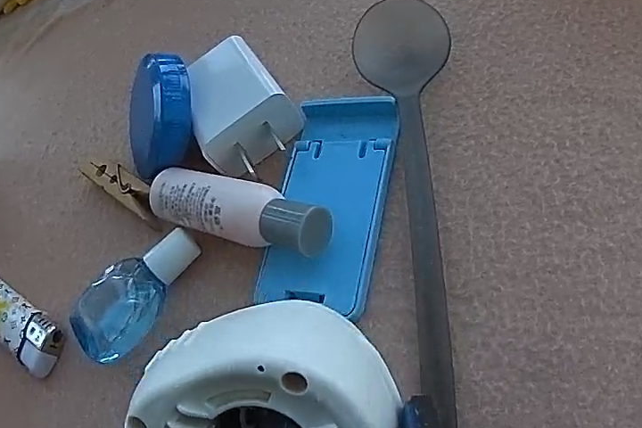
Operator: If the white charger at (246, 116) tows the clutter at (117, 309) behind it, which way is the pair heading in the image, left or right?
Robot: right
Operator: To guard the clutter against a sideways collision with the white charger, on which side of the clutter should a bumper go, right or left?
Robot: right
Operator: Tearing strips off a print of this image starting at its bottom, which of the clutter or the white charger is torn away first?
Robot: the clutter
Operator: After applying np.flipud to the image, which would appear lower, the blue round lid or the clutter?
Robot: the blue round lid
